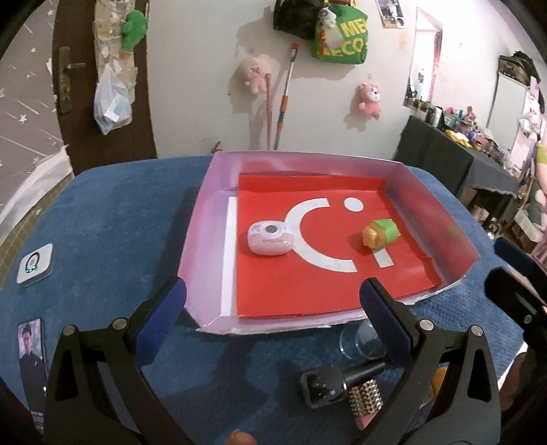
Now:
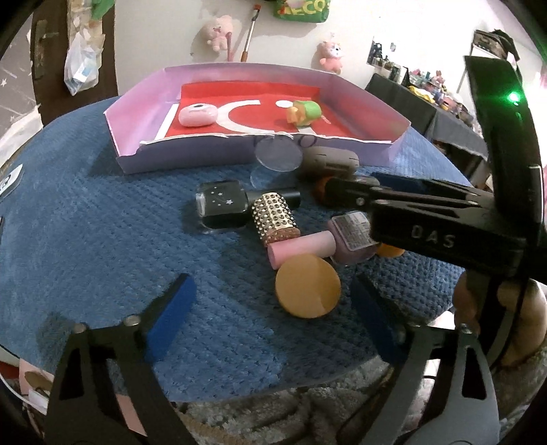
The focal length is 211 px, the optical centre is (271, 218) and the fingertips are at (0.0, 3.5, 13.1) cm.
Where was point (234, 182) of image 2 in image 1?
[334, 368]
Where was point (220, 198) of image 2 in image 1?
[324, 389]
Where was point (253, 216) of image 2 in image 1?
[349, 400]
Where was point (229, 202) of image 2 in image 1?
[333, 392]
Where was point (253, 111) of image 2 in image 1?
[323, 222]
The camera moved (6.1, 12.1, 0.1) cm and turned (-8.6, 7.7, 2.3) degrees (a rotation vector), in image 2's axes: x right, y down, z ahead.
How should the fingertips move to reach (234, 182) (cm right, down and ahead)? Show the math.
Same point in image 1: (334, 368)
Lens distortion: too large to triangulate
Estimated depth ≈ 15.1 cm
Right of the camera = (x − centre x) × depth ÷ focal length = (234 − 271) × 15.1 ÷ 211 = -2.6 cm
Down from the camera = (y − centre y) × depth ÷ focal length = (182 − 218) × 15.1 ÷ 211 = -2.6 cm
From the fingertips = (right, down, depth) − fingertips = (-2.6, -2.6, 15.1) − (0.0, 3.5, 13.1) = (-2.6, -6.1, 2.0) cm
Between the fingers? no
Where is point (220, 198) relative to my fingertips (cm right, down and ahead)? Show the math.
Same point in image 1: (324, 389)
Lens distortion: too large to triangulate
Estimated depth ≈ 13.8 cm
Right of the camera = (x − centre x) × depth ÷ focal length = (220 − 271) × 13.8 ÷ 211 = -3.3 cm
Down from the camera = (y − centre y) × depth ÷ focal length = (198 − 218) × 13.8 ÷ 211 = -1.3 cm
From the fingertips = (right, down, depth) − fingertips = (-3.3, -1.3, 13.8) − (0.0, 3.5, 13.1) = (-3.3, -4.8, 0.7) cm
Between the fingers? no
